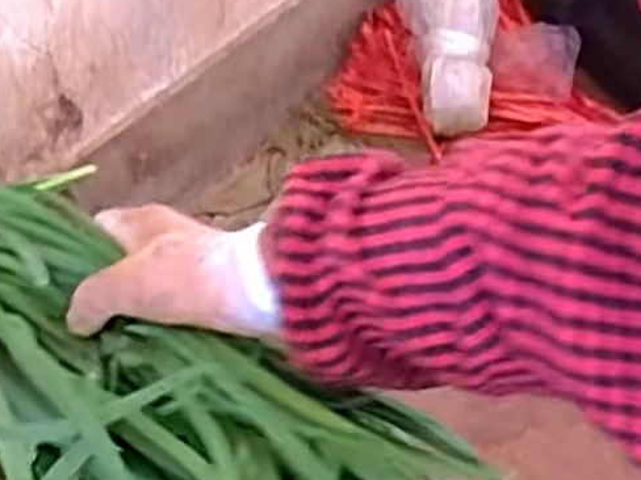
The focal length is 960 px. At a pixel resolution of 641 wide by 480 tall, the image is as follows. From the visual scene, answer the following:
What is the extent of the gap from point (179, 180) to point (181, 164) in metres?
0.021

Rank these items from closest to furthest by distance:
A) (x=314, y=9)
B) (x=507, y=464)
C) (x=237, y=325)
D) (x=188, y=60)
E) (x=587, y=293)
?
(x=587, y=293) → (x=237, y=325) → (x=507, y=464) → (x=188, y=60) → (x=314, y=9)

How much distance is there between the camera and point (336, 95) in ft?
4.000

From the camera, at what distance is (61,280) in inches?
21.28

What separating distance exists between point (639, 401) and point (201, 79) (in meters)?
0.772

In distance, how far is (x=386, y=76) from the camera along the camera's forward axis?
1.252 metres

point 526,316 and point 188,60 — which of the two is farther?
point 188,60

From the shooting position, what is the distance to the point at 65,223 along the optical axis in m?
0.556

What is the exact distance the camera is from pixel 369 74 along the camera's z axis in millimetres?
1245

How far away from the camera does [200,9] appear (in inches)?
39.92

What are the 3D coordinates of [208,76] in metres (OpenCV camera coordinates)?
(-0.117, -0.171, 1.057)

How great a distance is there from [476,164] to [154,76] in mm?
638

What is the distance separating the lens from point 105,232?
1.810 ft

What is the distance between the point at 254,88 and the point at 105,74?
249 millimetres

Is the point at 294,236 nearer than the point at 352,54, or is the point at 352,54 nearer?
the point at 294,236

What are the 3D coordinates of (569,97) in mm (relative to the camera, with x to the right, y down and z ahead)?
(313, -178, 1213)

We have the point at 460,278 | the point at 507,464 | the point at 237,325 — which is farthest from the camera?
the point at 507,464

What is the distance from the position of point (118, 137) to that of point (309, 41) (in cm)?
32.9

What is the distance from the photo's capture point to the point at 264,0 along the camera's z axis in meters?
1.113

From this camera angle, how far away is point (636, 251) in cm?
36.3

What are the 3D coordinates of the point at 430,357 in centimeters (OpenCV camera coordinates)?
(5.1, 5.4, 44.1)

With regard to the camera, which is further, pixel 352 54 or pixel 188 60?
pixel 352 54

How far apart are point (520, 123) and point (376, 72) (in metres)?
0.197
